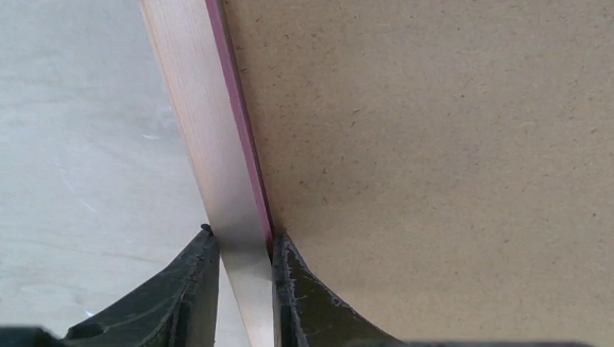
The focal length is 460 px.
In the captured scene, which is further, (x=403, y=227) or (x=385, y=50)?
(x=403, y=227)

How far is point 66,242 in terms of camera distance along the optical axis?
0.657 feet

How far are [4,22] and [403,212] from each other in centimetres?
15.0

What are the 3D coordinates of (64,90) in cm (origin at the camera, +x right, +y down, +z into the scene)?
(-8.6, -2.9, 15.5)

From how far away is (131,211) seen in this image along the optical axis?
187 millimetres

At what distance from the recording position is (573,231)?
172 millimetres

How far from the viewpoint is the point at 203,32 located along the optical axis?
0.386 ft

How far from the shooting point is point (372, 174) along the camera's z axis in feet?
0.513

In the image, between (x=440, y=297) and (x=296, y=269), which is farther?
(x=440, y=297)

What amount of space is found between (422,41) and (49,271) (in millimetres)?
196

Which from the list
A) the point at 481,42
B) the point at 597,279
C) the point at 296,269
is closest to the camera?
the point at 296,269

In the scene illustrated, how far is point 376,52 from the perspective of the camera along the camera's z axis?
5.28 inches

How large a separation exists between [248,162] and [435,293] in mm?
101

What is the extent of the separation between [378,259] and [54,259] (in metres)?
0.150

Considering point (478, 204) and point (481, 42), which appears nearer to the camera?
point (481, 42)

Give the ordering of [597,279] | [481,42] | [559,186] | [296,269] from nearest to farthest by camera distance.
[296,269], [481,42], [559,186], [597,279]

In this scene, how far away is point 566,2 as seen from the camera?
0.126m

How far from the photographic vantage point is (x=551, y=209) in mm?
165

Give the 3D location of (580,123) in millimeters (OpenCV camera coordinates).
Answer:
(84, -15, 146)

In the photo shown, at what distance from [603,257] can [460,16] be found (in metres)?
0.113

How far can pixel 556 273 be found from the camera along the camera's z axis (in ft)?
0.602

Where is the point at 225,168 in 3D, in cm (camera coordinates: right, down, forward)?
(-2.5, -0.2, 13.7)
